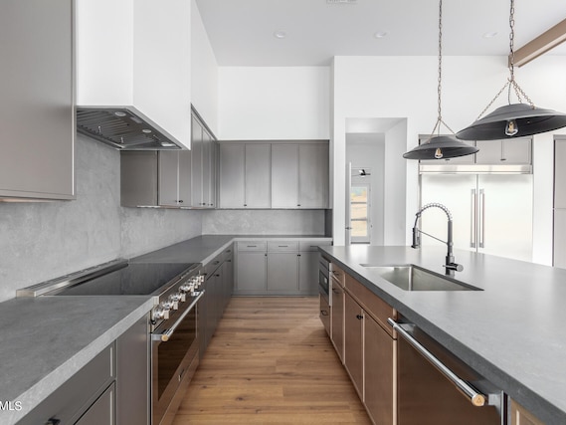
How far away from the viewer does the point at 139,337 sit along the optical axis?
1.21m

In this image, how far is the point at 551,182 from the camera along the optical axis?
177 inches

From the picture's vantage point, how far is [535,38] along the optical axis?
4.08 meters

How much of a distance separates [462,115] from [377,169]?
3.75 metres

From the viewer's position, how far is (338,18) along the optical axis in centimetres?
357

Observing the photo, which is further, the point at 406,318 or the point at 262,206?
the point at 262,206

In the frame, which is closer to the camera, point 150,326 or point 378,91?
point 150,326

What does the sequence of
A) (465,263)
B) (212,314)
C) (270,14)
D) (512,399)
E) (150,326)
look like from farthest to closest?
(270,14)
(212,314)
(465,263)
(150,326)
(512,399)

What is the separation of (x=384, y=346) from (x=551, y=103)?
5192 millimetres

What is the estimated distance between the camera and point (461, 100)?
452cm

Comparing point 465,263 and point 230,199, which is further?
point 230,199

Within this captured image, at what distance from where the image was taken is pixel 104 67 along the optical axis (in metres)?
1.34

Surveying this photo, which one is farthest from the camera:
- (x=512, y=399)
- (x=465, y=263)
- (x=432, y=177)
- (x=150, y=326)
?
(x=432, y=177)

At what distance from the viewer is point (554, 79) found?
15.0ft

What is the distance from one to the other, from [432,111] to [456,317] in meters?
4.21

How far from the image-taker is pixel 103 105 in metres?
1.33

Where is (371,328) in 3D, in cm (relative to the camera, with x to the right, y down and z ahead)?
(50, 66, 167)

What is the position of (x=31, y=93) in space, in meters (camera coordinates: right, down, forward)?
(-0.91, -0.43, 1.02)

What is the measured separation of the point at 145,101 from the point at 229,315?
284 cm

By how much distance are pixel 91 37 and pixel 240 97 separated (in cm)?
360

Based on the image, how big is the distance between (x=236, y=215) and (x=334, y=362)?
118 inches

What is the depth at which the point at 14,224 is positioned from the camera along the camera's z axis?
129 centimetres

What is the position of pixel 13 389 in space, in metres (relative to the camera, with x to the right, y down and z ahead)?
(-0.59, 0.39, 0.62)
